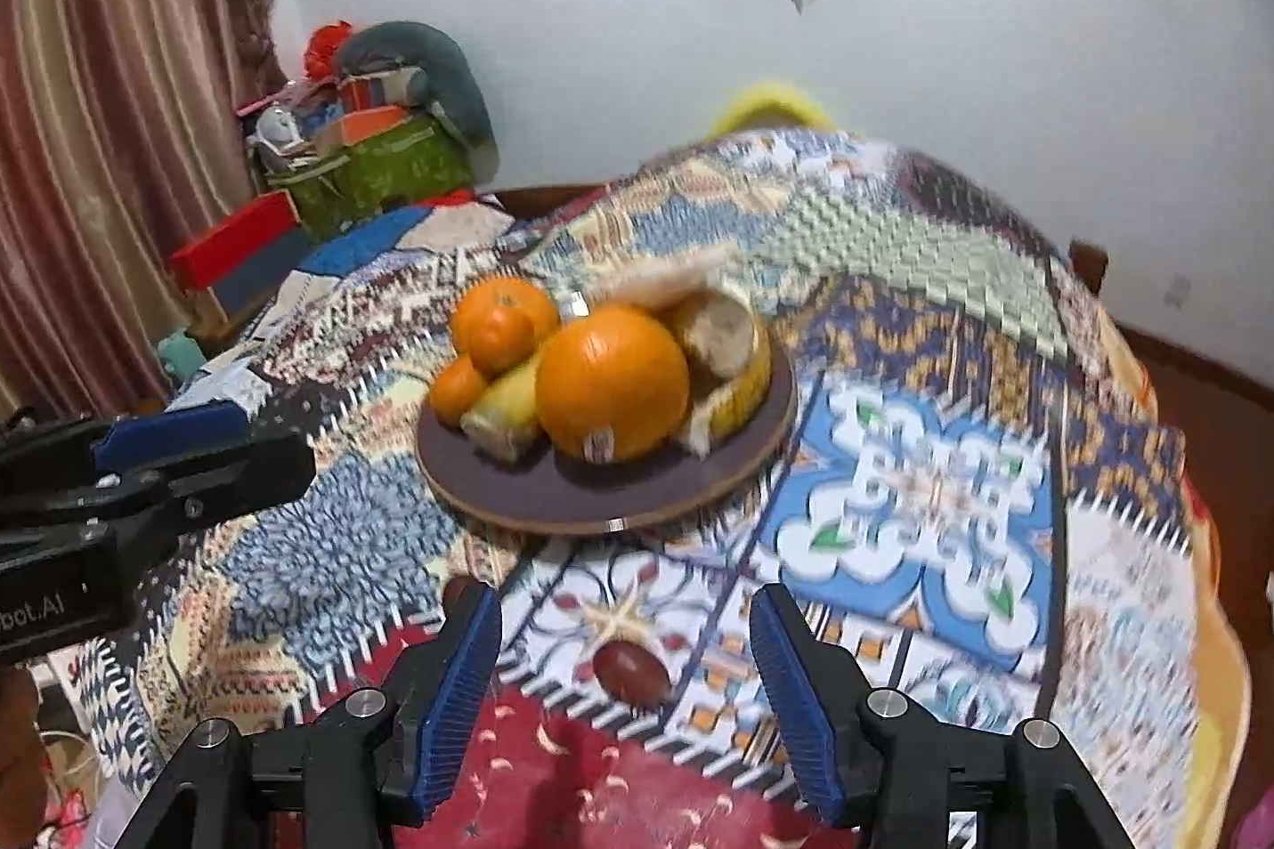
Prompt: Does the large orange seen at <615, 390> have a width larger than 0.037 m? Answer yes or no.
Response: yes

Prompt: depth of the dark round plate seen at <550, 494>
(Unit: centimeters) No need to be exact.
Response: 24 cm

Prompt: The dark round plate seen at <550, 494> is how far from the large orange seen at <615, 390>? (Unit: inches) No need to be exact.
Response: 2 in

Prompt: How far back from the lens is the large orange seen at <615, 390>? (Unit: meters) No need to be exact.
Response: 0.21 m

